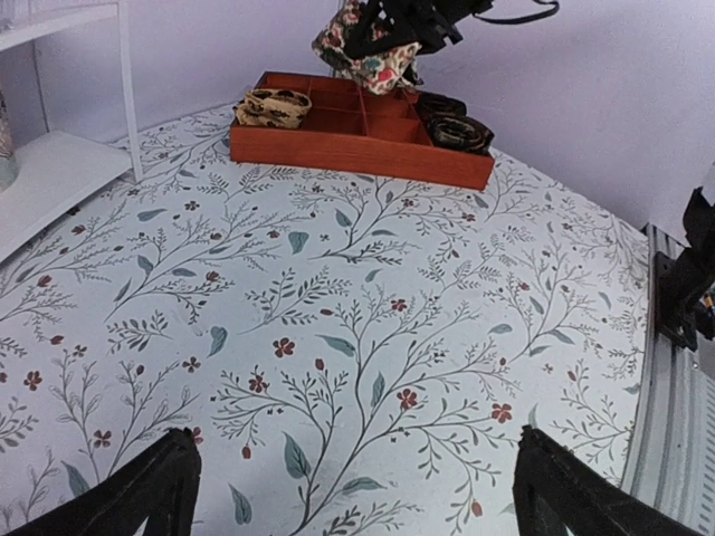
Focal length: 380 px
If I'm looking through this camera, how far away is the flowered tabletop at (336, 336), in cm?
Maybe 28.6 centimetres.
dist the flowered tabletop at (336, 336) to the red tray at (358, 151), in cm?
My estimate is 25.4 centimetres.
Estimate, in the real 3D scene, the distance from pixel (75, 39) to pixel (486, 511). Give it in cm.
Best guess: 67.3 centimetres.
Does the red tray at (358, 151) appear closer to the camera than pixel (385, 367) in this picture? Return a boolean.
False
